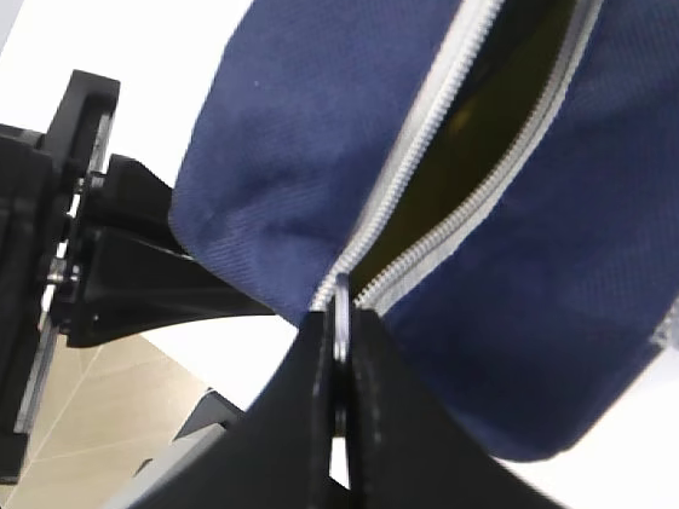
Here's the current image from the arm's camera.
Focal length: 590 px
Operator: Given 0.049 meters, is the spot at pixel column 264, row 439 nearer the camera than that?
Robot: no
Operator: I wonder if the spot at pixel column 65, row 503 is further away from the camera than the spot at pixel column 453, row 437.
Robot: yes
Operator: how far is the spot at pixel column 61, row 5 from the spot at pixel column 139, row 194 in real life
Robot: The distance from the spot at pixel column 139, row 194 to the spot at pixel column 61, row 5 is 0.327 meters.
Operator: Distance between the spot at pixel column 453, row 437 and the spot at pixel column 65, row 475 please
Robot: The direct distance between the spot at pixel column 453, row 437 and the spot at pixel column 65, row 475 works out to 1.367 meters.
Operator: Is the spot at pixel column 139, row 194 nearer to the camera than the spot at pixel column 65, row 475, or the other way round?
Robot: Depth-wise, of the spot at pixel column 65, row 475 and the spot at pixel column 139, row 194, the nearer is the spot at pixel column 139, row 194.
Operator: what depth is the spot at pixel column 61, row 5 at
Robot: Looking through the camera, the spot at pixel column 61, row 5 is about 0.436 meters away.
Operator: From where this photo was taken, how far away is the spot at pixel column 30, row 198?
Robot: The camera is separated from the spot at pixel column 30, row 198 by 0.164 meters.
